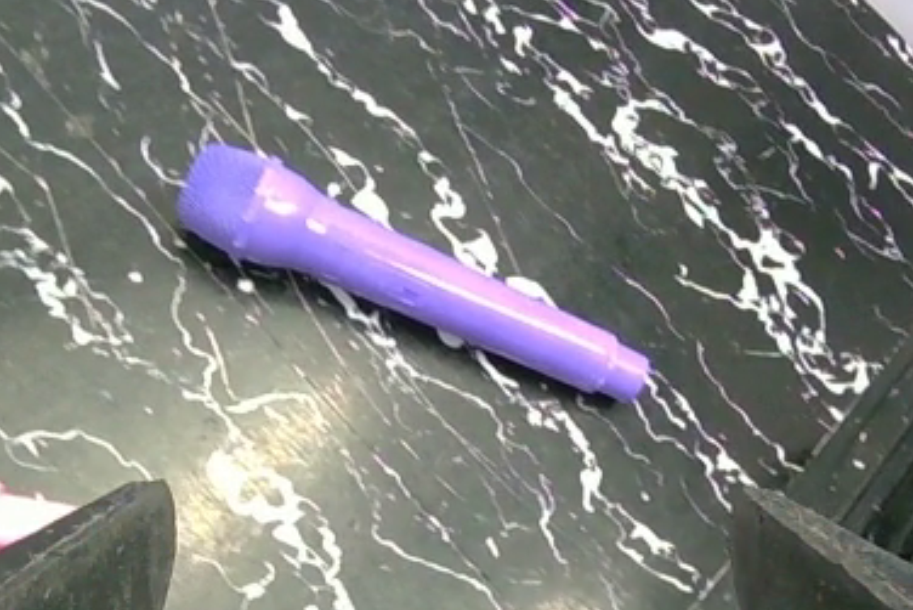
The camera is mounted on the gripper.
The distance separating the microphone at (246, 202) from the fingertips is 29.1 centimeters.
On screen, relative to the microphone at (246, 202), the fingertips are lower.
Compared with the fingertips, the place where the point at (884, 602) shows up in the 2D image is lower.
